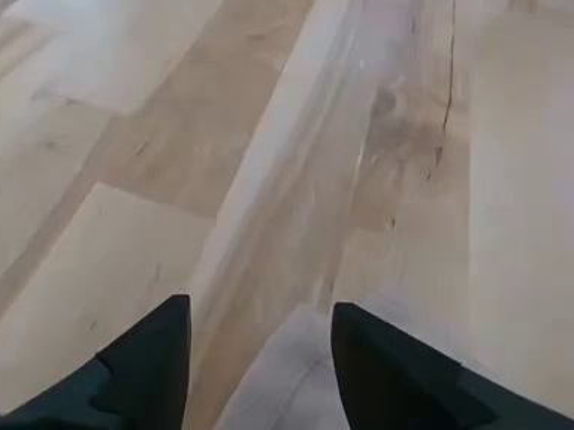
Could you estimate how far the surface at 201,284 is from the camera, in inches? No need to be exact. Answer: 6 in
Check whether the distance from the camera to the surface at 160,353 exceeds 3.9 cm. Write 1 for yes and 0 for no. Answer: 1
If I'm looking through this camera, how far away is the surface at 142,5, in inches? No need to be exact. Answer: 9 in
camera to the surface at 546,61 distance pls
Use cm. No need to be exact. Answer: 28 cm
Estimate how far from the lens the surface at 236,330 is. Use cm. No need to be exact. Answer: 14 cm
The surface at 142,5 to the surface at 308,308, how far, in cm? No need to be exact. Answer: 18 cm
